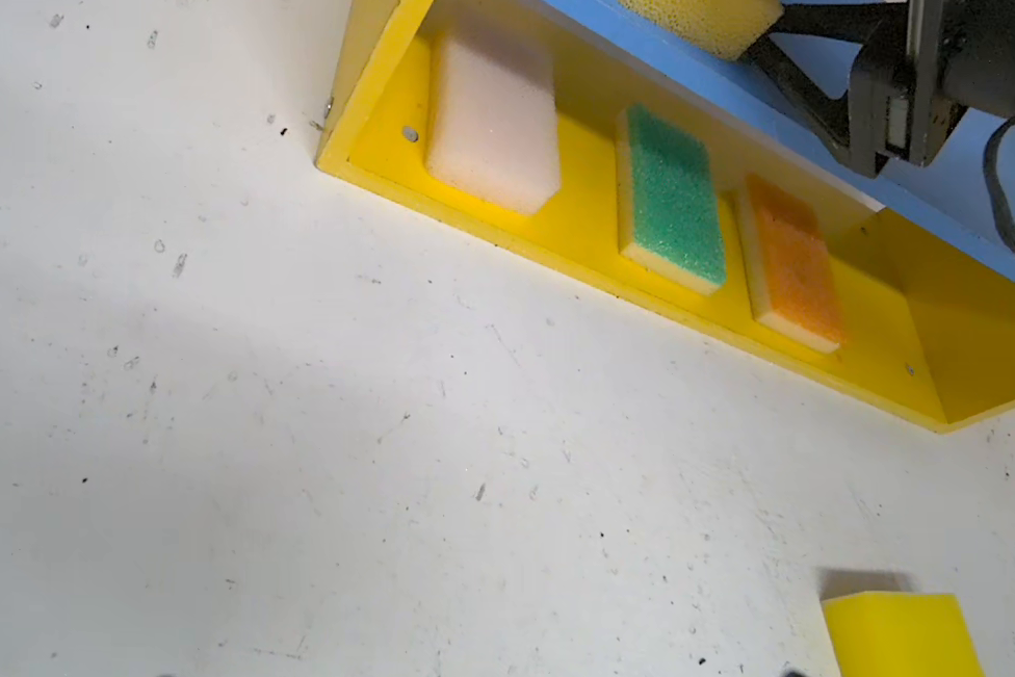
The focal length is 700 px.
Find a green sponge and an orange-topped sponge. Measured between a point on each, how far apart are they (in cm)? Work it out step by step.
Green sponge: pixel (669, 213), depth ≈ 43.4 cm
Orange-topped sponge: pixel (794, 296), depth ≈ 46.5 cm
Gap across the image ≈ 10.3 cm
Depth gap = 46.5 − 43.4 = 3.1 cm
Straight-line distance = √(gap across the image² + depth gap²) = √(10.3² + 3.1²) = 10.8 cm
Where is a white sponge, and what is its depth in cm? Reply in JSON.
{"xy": [495, 127], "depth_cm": 37.7}
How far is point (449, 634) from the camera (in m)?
0.279
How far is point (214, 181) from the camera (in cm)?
32.0
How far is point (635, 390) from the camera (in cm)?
39.7
